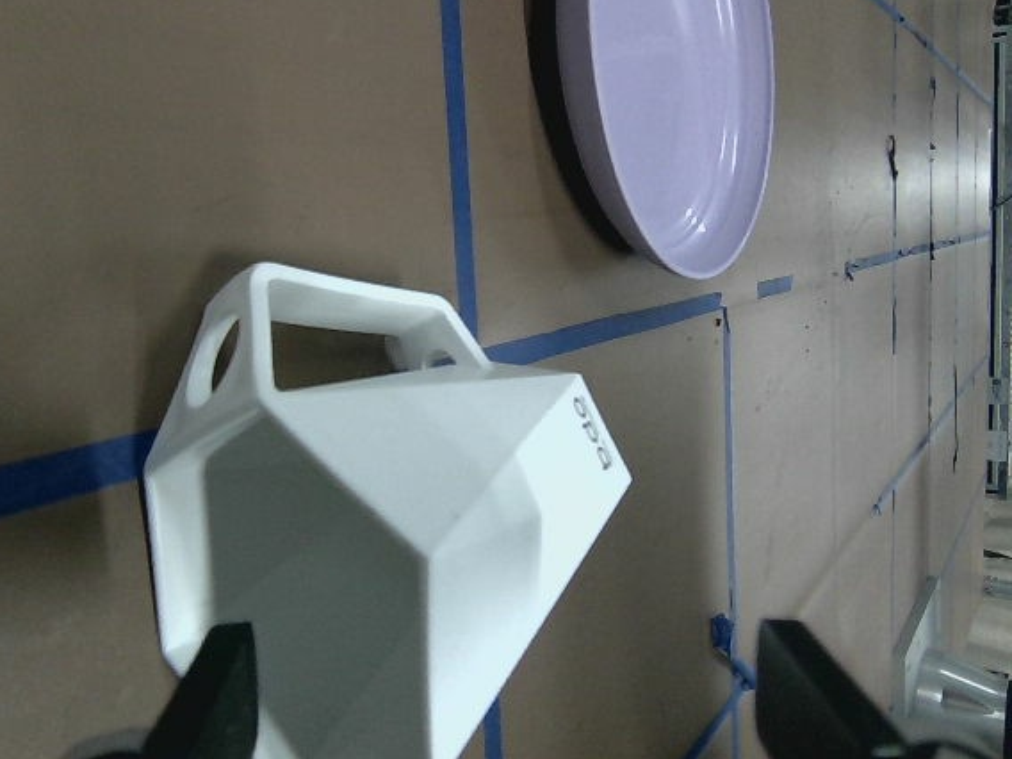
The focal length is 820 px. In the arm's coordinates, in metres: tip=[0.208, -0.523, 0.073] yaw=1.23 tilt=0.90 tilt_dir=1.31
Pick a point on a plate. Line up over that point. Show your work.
Plate: pixel (665, 56)
Where the gripper would land: (502, 629)
Offset right in the picture ≈ 0.233 m
Offset up in the picture ≈ 0.177 m
Picture right, in the arm's axes = (cos(yaw), sin(yaw)) = (cos(1.23), sin(1.23)) = (0.334, 0.942)
Picture up, in the arm's axes = (-sin(yaw), cos(yaw)) = (-0.942, 0.334)
Move = offset right × picture right + offset up × picture up = 0.233 × (0.334, 0.942) + 0.177 × (-0.942, 0.334) = (-0.089, 0.279) m
Target = tip + move = (0.208, -0.523) + (-0.089, 0.279) = (0.119, -0.244) m
Distance to move = √((-0.089)² + 0.279²) = 0.293 m
Already lined up (within 0.02 m)? 0.293 ≥ 0.02, so no
